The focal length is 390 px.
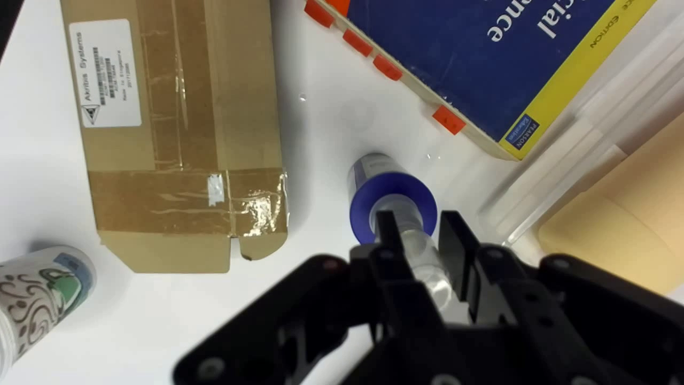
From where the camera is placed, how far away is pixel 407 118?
1.157 ft

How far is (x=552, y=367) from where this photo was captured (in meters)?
0.07

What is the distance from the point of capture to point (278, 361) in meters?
0.09

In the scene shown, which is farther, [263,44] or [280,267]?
[280,267]

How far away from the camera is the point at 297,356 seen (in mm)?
101

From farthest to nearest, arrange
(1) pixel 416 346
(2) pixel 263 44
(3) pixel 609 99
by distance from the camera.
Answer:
1. (3) pixel 609 99
2. (2) pixel 263 44
3. (1) pixel 416 346

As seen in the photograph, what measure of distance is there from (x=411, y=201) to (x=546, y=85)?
172 millimetres

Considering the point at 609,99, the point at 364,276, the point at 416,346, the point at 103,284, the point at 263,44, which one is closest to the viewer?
the point at 416,346

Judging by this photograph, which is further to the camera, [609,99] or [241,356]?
[609,99]

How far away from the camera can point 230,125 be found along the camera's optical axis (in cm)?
28.7

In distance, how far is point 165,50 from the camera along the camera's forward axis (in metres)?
0.28

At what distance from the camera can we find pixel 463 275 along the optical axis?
0.453 ft

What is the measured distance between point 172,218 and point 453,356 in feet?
0.91

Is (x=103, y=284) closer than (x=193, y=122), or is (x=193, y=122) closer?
(x=193, y=122)

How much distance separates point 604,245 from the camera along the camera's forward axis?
0.985ft

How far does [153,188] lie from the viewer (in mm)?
301

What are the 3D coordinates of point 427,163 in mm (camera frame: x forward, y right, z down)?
(361, 76, -28)

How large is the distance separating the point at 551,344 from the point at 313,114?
29.6 cm

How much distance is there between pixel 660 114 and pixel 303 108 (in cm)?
31.4

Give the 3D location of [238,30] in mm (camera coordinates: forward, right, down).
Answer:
(276, -76, -115)

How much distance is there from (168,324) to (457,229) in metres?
0.34

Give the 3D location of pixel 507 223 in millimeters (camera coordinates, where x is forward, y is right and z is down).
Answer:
(370, 153, 28)

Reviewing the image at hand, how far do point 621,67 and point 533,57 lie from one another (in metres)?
0.10
